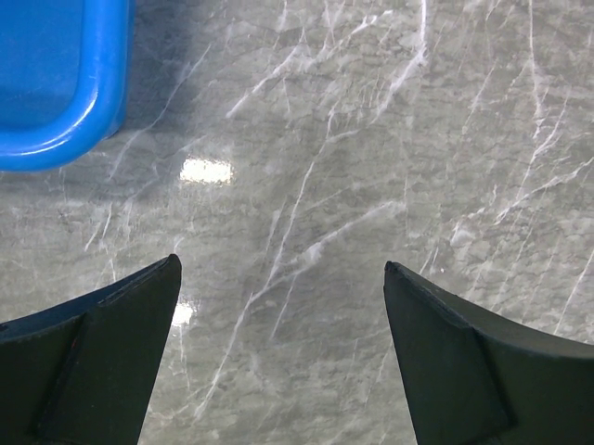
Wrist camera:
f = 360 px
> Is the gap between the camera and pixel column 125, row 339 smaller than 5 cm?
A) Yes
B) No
B
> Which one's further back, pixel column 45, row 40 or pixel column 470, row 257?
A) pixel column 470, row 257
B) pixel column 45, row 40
A
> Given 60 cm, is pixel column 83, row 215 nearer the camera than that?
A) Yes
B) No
A
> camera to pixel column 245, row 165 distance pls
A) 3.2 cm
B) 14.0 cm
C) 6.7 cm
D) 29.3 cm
D
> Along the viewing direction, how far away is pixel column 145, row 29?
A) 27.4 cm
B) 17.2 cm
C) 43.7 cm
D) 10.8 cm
A
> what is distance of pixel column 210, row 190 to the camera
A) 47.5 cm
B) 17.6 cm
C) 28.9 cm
C
